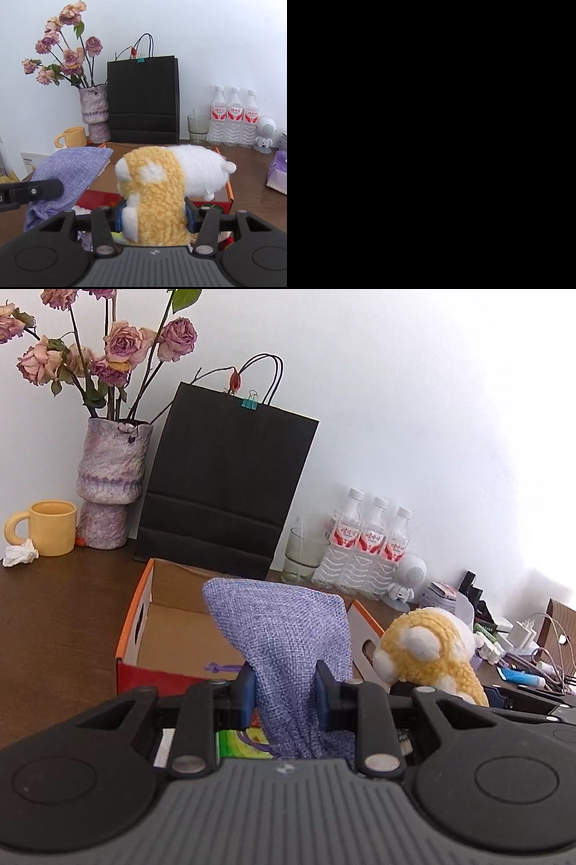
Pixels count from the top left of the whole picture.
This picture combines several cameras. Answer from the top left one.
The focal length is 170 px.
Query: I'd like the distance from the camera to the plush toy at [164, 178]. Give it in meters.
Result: Roughly 0.121 meters from the viewpoint.
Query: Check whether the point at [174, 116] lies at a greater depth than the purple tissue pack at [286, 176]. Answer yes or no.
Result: yes
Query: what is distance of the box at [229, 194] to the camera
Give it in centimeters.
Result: Approximately 24.7 centimeters.
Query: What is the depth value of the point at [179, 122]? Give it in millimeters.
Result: Roughly 679 millimeters.
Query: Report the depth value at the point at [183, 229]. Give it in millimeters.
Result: Maybe 102 millimeters.
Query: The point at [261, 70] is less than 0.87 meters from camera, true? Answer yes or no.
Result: yes
